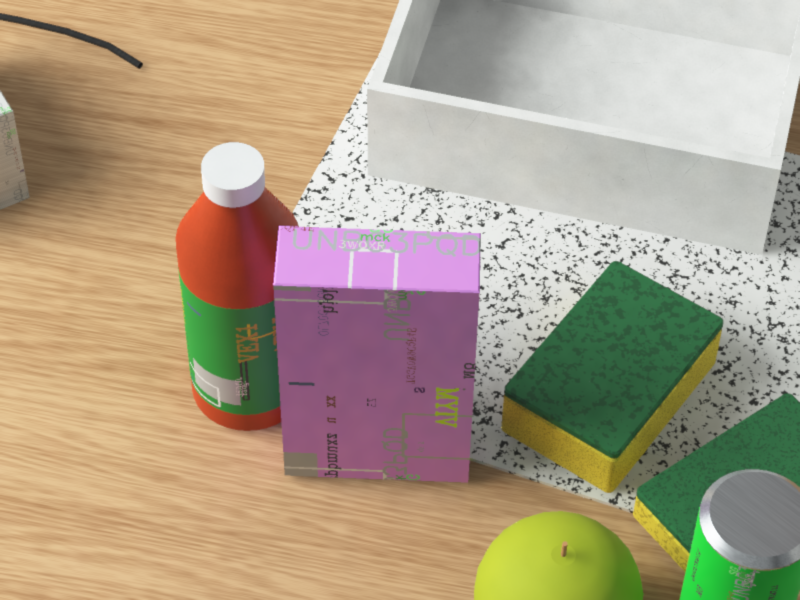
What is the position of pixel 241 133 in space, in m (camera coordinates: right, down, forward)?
(-0.094, -0.099, 1.304)

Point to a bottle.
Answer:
(232, 289)

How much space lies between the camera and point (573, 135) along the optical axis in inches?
47.64

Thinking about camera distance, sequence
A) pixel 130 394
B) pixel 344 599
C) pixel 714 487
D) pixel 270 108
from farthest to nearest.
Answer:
pixel 270 108 > pixel 130 394 > pixel 344 599 > pixel 714 487

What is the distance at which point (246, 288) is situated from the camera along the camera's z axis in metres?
1.073

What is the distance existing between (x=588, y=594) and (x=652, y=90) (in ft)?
1.301

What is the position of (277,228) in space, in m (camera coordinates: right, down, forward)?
(-0.060, -0.035, 1.072)

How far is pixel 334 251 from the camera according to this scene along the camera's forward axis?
1.036 meters

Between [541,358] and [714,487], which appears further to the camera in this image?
[541,358]

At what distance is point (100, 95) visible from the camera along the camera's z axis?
132.1 centimetres

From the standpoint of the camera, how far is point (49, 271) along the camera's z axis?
1.238 meters

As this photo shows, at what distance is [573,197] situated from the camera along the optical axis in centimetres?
125.0

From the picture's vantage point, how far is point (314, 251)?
103.6cm

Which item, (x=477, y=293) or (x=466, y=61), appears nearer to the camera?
(x=477, y=293)

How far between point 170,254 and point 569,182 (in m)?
0.230

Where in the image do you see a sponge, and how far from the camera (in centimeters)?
(611, 375), 114.6 centimeters

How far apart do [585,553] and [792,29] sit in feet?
1.396

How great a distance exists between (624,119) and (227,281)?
33.5 cm

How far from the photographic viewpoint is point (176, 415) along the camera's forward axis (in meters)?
1.178
